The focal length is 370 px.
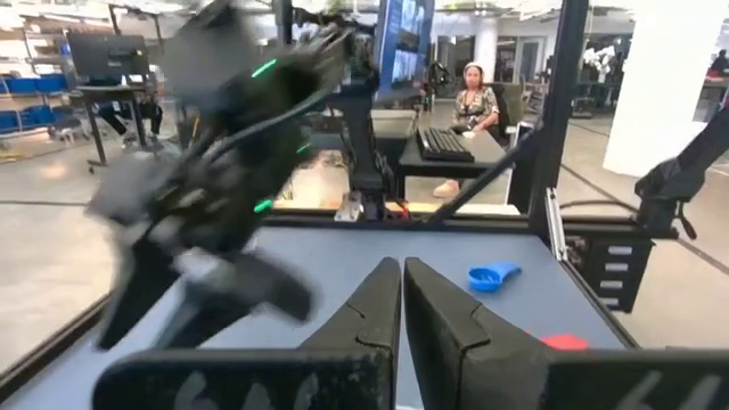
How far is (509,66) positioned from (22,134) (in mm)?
6365

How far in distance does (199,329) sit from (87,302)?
7.995ft

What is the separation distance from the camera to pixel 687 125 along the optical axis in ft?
11.916

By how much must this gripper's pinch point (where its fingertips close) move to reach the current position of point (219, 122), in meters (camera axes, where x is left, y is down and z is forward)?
(0.105, -0.074, 0.125)

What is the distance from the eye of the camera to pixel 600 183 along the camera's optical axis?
3.666 meters

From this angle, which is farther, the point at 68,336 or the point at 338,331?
the point at 68,336

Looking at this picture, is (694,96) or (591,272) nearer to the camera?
(591,272)

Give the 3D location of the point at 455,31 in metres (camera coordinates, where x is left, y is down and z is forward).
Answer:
(-0.987, -2.010, 4.158)

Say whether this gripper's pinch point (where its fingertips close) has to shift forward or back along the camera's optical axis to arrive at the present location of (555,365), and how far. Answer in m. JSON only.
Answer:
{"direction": "back", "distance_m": 0.075}

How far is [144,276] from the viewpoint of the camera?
0.272 m

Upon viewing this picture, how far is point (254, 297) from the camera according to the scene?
0.221 meters

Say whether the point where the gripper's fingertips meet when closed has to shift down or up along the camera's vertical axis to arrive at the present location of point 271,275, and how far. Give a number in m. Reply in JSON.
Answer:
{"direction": "down", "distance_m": 0.024}

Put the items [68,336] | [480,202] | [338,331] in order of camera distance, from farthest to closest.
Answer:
[480,202] > [68,336] > [338,331]

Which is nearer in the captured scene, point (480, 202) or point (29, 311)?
point (480, 202)

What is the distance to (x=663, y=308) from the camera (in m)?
2.054

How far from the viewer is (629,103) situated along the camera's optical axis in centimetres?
384.8

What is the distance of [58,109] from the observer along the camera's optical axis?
16.472 feet

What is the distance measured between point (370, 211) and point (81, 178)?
15.989 feet

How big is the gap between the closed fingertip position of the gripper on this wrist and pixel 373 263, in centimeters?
59.0

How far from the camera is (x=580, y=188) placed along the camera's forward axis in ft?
11.676

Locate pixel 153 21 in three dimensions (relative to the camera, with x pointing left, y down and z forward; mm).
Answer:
(2733, -2391, 4650)

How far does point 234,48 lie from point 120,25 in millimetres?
5799

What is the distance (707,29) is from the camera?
11.011ft

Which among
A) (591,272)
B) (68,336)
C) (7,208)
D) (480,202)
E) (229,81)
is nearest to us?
(229,81)

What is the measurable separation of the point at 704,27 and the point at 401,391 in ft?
15.224

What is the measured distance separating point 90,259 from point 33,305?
0.544 meters

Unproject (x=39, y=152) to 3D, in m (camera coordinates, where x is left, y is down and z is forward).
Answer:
(4.723, -0.816, 5.249)
